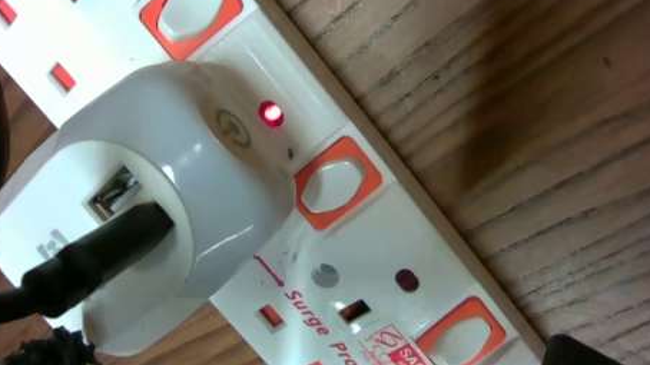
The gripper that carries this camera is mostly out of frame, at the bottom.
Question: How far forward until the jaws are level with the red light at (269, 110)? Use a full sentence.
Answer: The forward distance from the fingertips along the approach axis to the red light at (269, 110) is 4.0cm.

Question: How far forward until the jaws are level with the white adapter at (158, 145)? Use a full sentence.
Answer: The forward distance from the fingertips along the approach axis to the white adapter at (158, 145) is 1.0cm.

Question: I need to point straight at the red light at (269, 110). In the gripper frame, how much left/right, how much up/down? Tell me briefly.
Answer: Shift 1.2cm left and 4.1cm up.

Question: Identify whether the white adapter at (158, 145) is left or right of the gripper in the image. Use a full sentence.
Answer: The lateral correction needed for the white adapter at (158, 145) is to the left.

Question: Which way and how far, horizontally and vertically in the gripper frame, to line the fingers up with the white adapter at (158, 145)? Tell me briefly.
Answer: It's 3.0cm left and 4.2cm up.

